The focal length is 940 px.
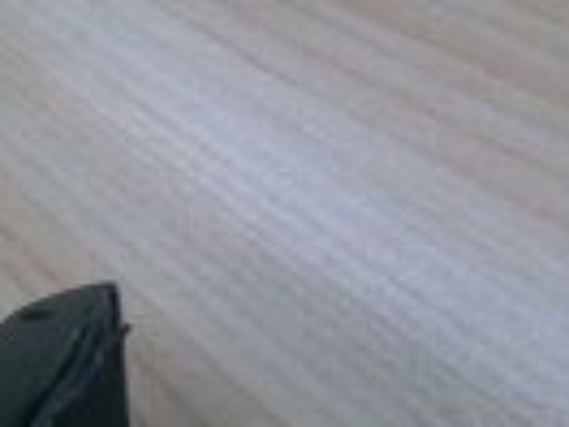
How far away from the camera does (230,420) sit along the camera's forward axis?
110 millimetres

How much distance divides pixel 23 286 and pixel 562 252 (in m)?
0.069

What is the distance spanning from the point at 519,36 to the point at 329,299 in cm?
5.3

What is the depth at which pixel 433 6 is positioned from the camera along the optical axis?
0.477 feet

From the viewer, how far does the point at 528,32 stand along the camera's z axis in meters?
0.142

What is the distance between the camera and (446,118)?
0.437ft

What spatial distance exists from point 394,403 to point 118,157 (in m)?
0.052

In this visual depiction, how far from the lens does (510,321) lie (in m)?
0.115

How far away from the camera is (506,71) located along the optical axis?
0.138m

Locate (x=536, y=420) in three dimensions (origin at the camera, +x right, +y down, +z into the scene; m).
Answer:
(0.030, 0.024, 0.108)

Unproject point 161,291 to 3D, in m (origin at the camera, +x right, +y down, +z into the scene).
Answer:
(-0.015, 0.010, 0.120)

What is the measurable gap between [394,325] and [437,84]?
0.040m

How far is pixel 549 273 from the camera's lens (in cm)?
11.9

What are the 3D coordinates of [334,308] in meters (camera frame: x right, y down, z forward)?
(0.006, 0.012, 0.117)

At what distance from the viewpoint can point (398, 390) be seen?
0.111 metres

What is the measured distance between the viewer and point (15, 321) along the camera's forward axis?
3.32 inches

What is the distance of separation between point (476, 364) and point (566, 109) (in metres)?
0.043
